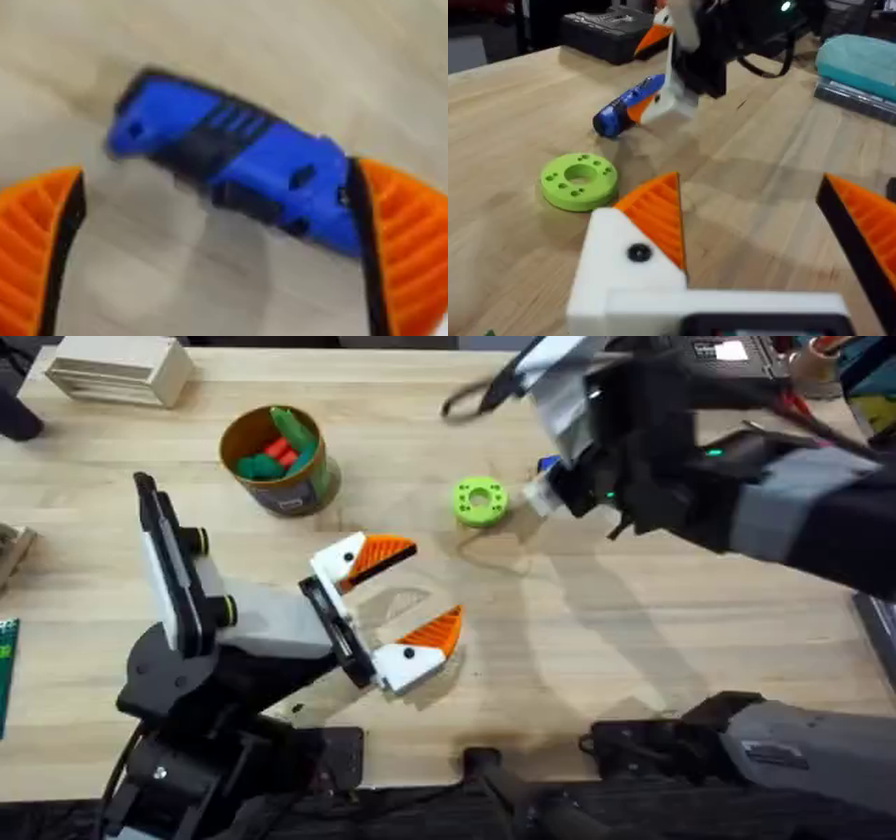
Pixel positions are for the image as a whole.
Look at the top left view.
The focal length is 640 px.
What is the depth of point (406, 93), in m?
0.388
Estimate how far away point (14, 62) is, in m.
0.283
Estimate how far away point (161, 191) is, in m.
0.309
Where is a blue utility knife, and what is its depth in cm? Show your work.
Position in the image: (233, 165)
Edge pixels: (227, 206), (267, 111)
Span in pixels = √((267 − 227)² + (206 − 111)²) = 103 px
Physical span ≈ 4.8 cm
Distance = focal length × physical span ÷ span in pixels = 640 × 4.8 ÷ 103 = 29.8 cm
